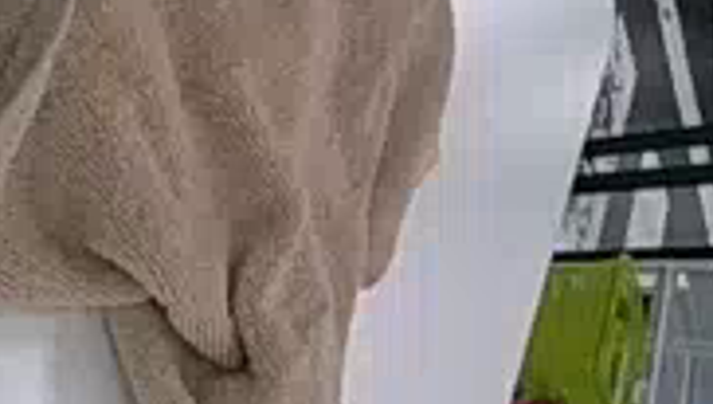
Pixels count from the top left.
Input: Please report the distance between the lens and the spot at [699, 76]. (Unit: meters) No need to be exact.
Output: 6.72 meters
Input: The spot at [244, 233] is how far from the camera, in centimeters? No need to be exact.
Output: 30 centimeters
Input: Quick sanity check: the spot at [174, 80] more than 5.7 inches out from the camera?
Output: yes
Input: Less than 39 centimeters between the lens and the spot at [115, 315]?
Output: yes
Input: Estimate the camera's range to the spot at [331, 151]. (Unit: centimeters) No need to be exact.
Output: 37 centimeters
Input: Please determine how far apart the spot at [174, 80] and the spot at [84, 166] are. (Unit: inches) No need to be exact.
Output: 2 inches
